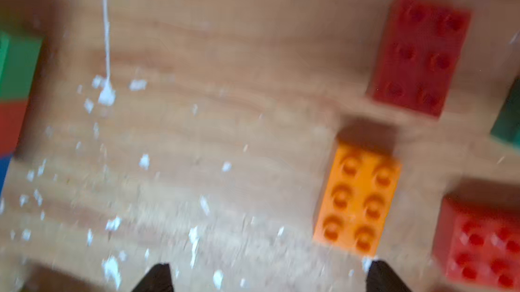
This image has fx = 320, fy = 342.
Work out how long the orange brick near (363, 179) is. Roughly is fine. I make the orange brick near (363, 179) about 49 mm.
I'm about to grab the orange brick near (363, 179). How wide is it? Roughly is fine. About 31 mm.
Can you tell how far the orange brick near (363, 179) is from the camera? Roughly is fine. About 155 mm.
